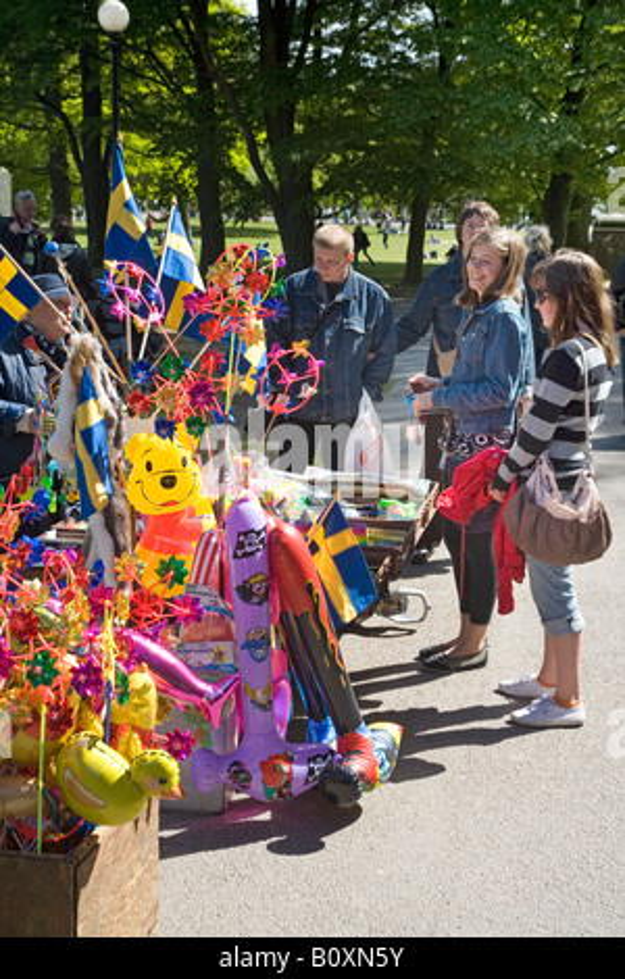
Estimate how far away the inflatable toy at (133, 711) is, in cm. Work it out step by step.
Edges: (132, 670), (132, 759)
Actual size ≈ 23.4 cm
Size in the image = 759 − 670 = 89 px
Focal length ≈ 1180 px
Depth = focal length × actual size ÷ size in the image = 1180 × 23.4 ÷ 89 = 310.2 cm
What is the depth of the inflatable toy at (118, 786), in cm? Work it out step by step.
Edges: (55, 778), (180, 778)
Actual size ≈ 30.7 cm
Size in the image = 180 − 55 = 125 px
Depth = focal length × actual size ÷ size in the image = 1180 × 30.7 ÷ 125 = 289.8 cm
